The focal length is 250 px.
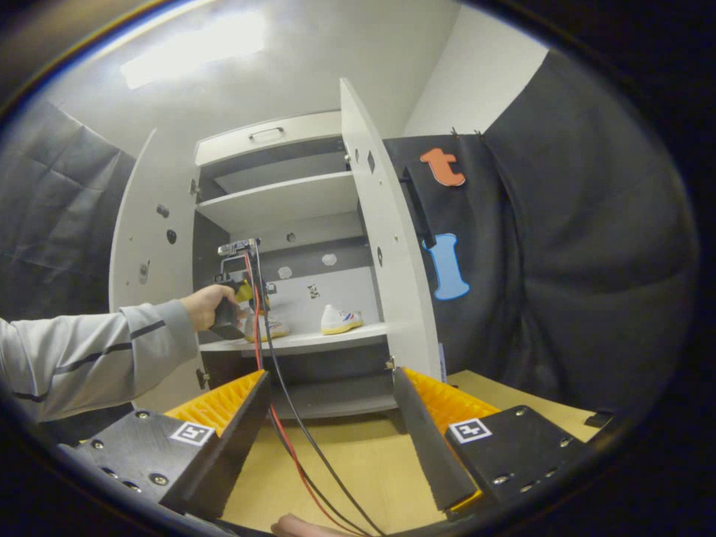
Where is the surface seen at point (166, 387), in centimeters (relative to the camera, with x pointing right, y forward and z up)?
(-35.3, 29.0, -25.8)

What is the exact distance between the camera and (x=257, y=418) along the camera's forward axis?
100 mm

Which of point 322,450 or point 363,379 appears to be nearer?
point 322,450

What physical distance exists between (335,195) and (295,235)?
230 mm

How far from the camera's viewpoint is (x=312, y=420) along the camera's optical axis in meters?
0.558

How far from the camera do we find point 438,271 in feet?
3.312

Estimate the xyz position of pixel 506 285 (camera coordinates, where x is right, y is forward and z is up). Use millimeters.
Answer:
(707, 978, -84)

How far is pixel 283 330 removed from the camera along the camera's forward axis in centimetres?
61.5

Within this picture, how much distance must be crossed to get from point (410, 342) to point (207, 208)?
66.8 centimetres

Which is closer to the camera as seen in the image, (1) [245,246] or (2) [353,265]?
(1) [245,246]

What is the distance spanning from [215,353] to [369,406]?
42.7 cm

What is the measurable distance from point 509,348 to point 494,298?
316mm

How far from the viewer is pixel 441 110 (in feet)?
4.589

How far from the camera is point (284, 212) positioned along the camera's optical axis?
2.458 feet

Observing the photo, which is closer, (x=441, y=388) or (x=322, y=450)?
(x=441, y=388)

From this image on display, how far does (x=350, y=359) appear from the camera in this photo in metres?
0.743

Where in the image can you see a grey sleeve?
(92, 351)

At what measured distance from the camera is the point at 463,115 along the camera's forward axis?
1.191m
